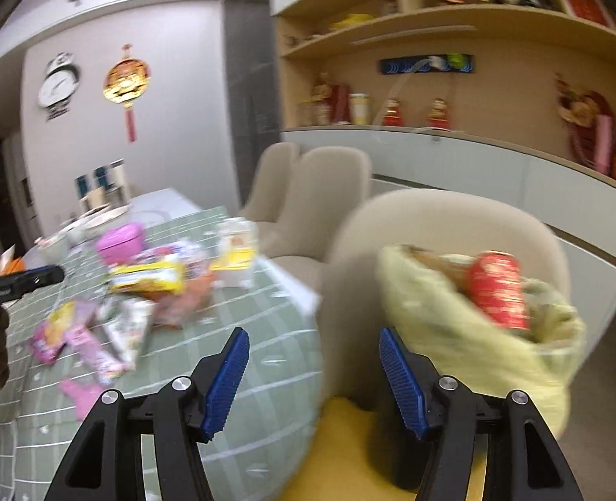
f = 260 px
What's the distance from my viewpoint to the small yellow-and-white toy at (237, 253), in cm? Roughly 36.9 centimetres.
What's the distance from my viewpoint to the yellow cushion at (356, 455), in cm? Roughly 29.0 centimetres.
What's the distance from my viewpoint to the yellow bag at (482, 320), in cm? Roughly 14.0 centimetres.
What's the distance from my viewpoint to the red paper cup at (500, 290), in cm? Roughly 18.8 centimetres.
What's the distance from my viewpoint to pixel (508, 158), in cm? Roughly 54.4 centimetres.
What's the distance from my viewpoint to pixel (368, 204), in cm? Roughly 35.3 centimetres.
